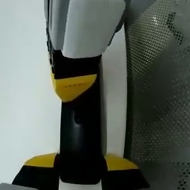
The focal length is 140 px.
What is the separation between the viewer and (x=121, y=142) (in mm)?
136

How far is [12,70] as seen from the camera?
0.492 ft

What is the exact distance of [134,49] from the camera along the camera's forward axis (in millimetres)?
176

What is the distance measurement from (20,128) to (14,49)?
105 millimetres

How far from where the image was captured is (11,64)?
0.152 metres

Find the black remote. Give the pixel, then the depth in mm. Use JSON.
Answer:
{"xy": [80, 136], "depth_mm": 121}

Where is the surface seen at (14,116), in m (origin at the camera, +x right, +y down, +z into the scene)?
(-0.087, 0.025, 0.133)

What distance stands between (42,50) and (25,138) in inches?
4.25

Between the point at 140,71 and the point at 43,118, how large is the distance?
125 millimetres

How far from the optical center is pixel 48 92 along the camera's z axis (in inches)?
5.73

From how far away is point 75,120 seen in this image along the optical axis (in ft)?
0.411

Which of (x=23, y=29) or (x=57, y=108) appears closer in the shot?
(x=57, y=108)

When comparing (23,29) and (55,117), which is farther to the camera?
(23,29)

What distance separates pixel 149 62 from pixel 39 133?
0.149 m

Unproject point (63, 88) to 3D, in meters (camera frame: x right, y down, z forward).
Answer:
(-0.019, -0.004, 0.087)

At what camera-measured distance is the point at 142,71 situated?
0.164 m

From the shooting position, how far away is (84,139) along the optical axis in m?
0.121

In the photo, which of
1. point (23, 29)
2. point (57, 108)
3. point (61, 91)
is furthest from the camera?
point (23, 29)
